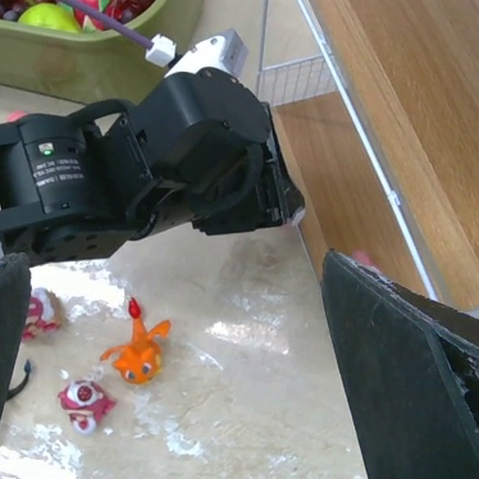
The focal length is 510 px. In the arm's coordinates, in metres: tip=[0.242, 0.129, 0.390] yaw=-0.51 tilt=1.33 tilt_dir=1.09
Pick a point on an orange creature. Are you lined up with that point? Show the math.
Orange creature: at (137, 361)
Going straight down, the gripper lands at: (225, 389)
Error right in the image ≈ -0.076 m
Error up in the image ≈ 0.018 m
Image right, in the arm's axes = (cos(yaw), sin(yaw)) = (cos(-0.51), sin(-0.51)) = (0.873, -0.488)
Image up, in the arm's axes = (-sin(yaw), cos(yaw)) = (0.488, 0.873)
Move = error right · image right + error up · image up = -0.076 · (0.873, -0.488) + 0.018 · (0.488, 0.873) = (-0.058, 0.053) m
Goal = tip + move = (0.242, 0.129) + (-0.058, 0.053) = (0.184, 0.182) m
Distance to move = √((-0.058)² + 0.053²) = 0.079 m
Lined up (within 0.02 m)? 0.079 ≥ 0.02, so no
